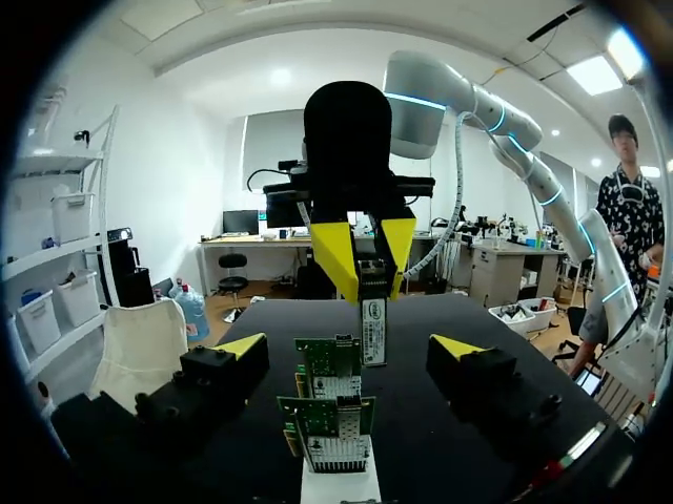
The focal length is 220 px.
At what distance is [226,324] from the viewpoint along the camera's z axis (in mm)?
1904

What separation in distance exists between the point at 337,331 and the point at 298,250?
8.775 ft

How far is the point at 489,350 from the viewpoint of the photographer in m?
0.072

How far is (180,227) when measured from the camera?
2003 millimetres

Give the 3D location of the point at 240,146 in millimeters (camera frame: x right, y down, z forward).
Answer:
(-1619, -1682, 2781)

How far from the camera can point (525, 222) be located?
7.673 feet

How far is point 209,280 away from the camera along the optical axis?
100.65 inches

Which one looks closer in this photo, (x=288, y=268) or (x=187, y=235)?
(x=187, y=235)

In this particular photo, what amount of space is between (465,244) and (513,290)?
69.3 cm

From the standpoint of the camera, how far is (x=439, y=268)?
8.732 feet

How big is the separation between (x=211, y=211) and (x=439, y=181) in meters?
3.238

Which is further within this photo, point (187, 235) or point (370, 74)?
point (187, 235)

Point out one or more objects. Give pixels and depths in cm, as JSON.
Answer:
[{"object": "optical module", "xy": [372, 328], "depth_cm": 12.1}]

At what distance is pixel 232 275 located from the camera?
9.344ft

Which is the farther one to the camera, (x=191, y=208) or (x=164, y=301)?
(x=191, y=208)

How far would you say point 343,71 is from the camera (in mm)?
1789

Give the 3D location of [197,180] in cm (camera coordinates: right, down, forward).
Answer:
(-190.4, -98.0, 222.3)

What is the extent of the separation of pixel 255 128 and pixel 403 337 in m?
3.461
